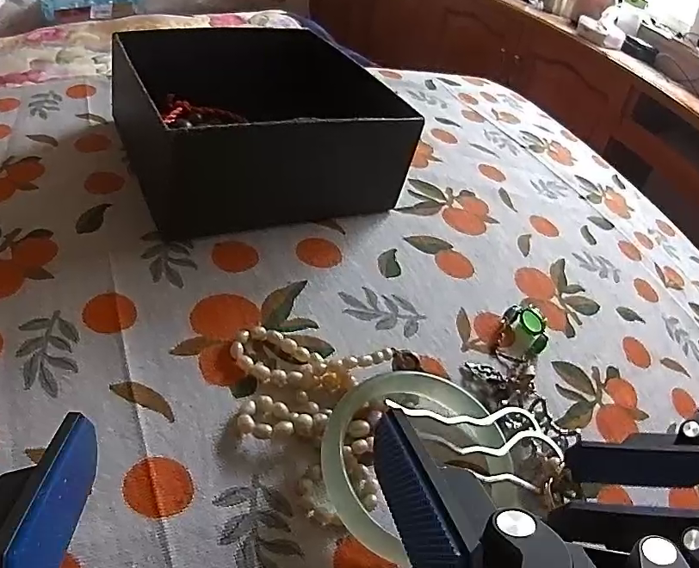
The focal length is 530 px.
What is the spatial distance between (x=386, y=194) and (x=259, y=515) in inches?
6.88

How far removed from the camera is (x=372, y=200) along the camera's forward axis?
268 mm

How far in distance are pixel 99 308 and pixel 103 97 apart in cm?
19.1

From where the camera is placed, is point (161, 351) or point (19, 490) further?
point (161, 351)

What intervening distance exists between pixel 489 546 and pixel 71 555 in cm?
11.4

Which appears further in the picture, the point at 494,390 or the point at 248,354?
the point at 494,390

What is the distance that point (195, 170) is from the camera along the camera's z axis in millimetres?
201

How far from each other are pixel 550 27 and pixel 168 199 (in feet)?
4.745

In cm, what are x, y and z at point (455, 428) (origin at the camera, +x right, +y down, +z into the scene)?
(4.0, 5.1, 18.5)

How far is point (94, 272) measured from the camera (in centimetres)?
19.8

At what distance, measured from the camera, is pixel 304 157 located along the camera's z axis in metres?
0.225

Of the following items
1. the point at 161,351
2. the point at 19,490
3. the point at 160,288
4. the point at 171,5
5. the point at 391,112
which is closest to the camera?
the point at 19,490

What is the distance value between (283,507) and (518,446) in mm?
94

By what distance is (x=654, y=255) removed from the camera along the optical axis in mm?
343

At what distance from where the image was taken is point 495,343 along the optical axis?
0.230 metres

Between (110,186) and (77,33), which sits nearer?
(110,186)

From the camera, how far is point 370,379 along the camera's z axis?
0.185 meters

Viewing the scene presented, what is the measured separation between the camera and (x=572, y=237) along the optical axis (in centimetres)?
31.9

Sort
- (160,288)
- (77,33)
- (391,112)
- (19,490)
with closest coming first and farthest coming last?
(19,490) < (160,288) < (391,112) < (77,33)

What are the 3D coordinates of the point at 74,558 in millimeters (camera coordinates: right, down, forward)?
(-73, 79, 119)

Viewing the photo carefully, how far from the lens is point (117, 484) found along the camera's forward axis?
5.52 inches

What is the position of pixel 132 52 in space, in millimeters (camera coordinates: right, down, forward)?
(-117, -133, 260)

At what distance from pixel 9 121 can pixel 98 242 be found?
0.138 metres
